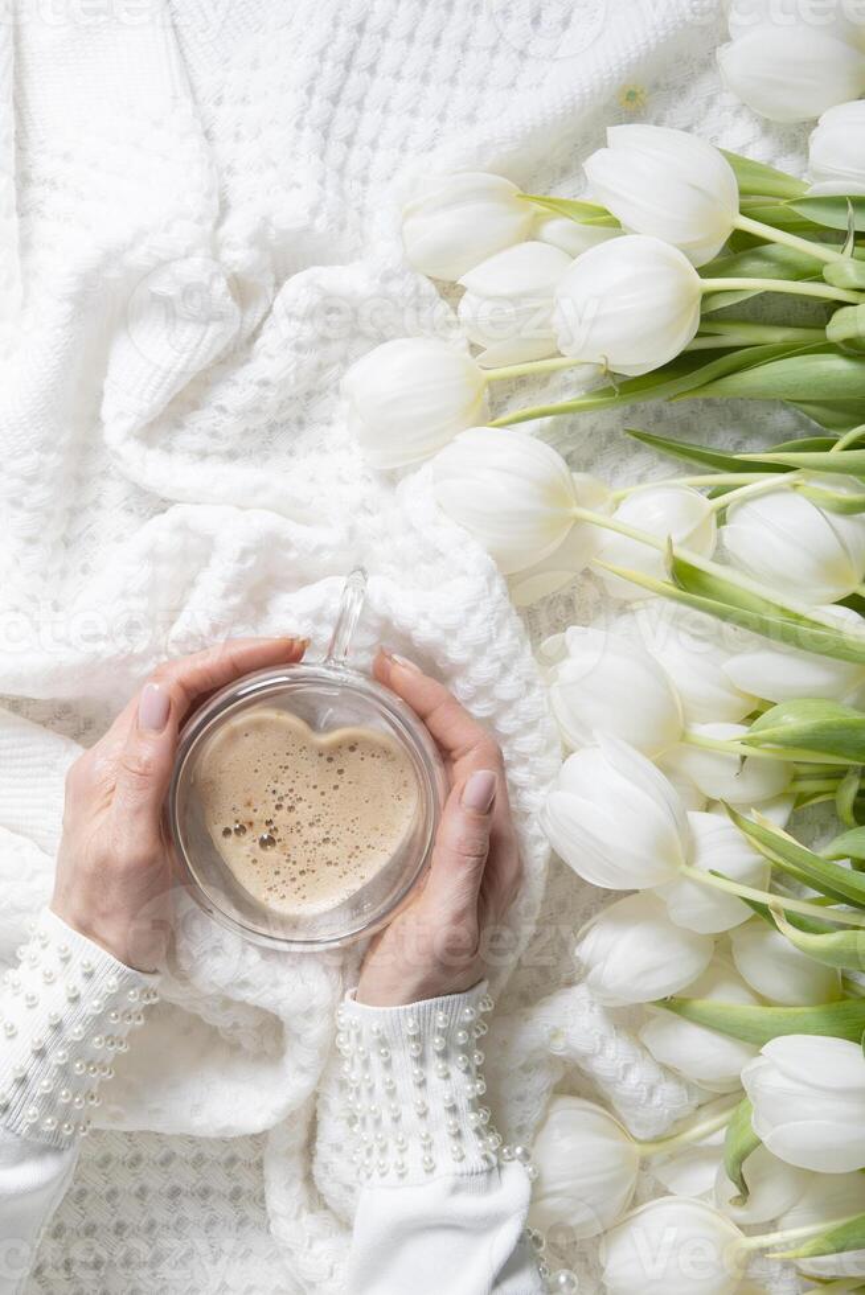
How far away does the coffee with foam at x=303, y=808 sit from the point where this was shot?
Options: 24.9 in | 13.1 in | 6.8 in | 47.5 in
24.9 in
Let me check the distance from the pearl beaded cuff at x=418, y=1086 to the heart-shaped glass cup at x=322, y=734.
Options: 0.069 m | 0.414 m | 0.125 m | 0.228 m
0.125 m
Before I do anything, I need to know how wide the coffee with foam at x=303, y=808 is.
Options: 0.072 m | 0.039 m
0.072 m
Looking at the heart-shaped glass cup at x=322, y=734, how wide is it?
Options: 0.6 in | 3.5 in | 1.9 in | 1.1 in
3.5 in
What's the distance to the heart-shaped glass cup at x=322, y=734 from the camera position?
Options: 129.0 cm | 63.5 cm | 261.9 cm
63.5 cm
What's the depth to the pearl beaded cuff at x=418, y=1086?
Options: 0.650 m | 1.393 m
0.650 m
